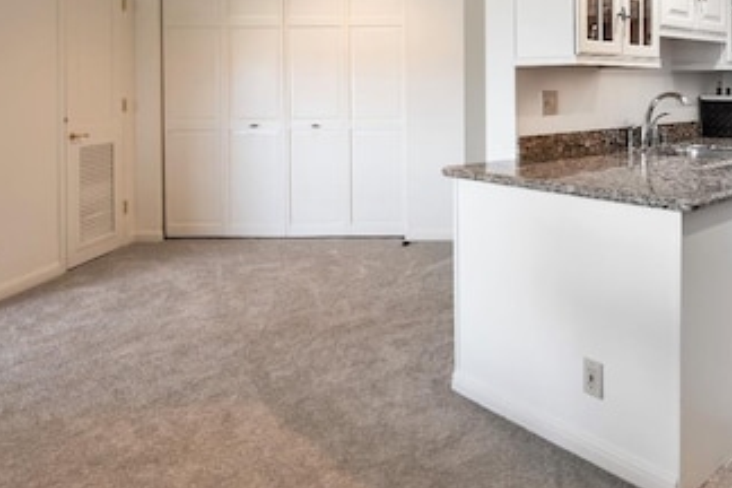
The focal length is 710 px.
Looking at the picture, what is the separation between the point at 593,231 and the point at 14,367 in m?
2.65

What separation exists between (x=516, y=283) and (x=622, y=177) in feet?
1.72

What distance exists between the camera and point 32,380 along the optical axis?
10.8 feet

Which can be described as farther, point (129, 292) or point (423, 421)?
point (129, 292)

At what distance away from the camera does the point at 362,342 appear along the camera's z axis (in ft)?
11.6

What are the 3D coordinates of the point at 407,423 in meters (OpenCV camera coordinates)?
(0.17, 0.65, 2.61)

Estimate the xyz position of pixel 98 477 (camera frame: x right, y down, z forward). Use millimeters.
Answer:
(-802, 720, 2427)

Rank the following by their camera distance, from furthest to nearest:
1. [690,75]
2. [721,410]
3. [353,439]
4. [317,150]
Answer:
[317,150] > [690,75] > [353,439] > [721,410]

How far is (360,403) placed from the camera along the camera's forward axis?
283cm

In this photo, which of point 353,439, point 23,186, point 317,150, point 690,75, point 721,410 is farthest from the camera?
point 317,150

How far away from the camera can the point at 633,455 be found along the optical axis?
207cm

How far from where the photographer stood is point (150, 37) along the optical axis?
19.5 ft

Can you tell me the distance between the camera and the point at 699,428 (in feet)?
6.58

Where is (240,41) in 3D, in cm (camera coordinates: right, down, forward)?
(-97, -163, 590)

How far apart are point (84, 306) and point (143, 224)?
1.83 m

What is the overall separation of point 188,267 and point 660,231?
151 inches

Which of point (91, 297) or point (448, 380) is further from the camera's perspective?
point (91, 297)

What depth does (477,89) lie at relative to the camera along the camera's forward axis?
18.5 ft

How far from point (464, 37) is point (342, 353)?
10.3ft

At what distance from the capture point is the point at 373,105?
5.81 meters

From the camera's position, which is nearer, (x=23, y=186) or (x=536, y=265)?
(x=536, y=265)

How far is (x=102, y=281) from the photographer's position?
493cm

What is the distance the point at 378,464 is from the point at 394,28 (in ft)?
13.5
